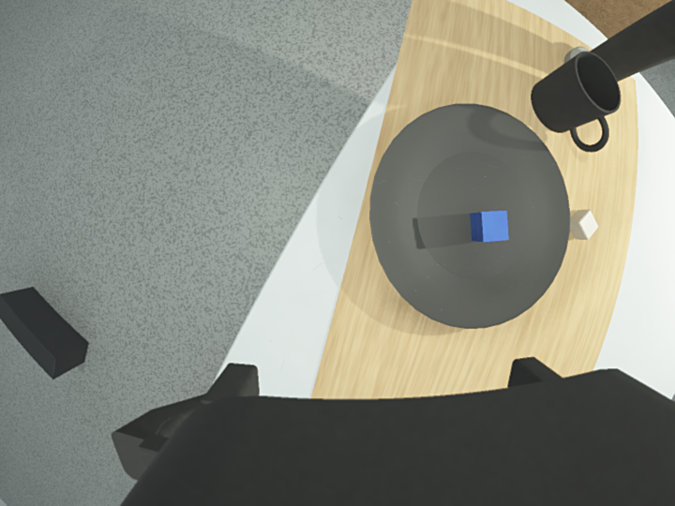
Q1. Verify: the cube at [488, 226] has smaller depth from the camera than pixel [187, 156].
A1. yes

Q2. Verify: pixel [427, 23] has smaller depth from the camera than the mug at [572, 102].
A2. no

Q3. Verify: the plate at [440, 202] has smaller depth from the camera than pixel [239, 32].
A3. yes

Q4. Verify: pixel [329, 270] has smaller depth from the camera than pixel [291, 15].
A4. yes

Q5. Verify: pixel [10, 104] has smaller depth from the camera than pixel [405, 96].
A5. no

